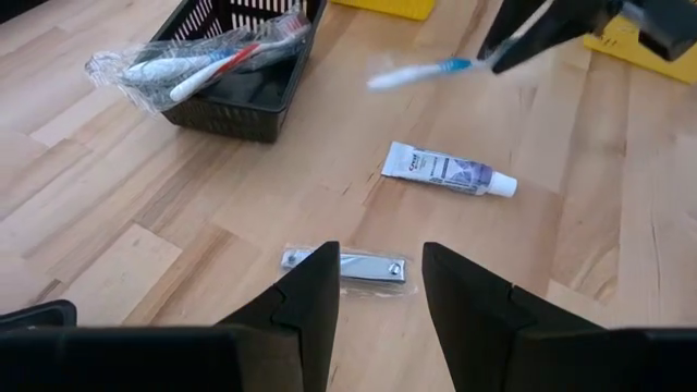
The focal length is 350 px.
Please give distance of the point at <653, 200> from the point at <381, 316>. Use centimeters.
25.9 cm
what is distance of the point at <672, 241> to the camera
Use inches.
10.9 in
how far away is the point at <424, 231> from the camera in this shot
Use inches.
10.1 in
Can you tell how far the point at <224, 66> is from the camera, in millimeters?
249 mm
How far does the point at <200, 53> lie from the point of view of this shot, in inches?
10.1 in
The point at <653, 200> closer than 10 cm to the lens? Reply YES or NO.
NO
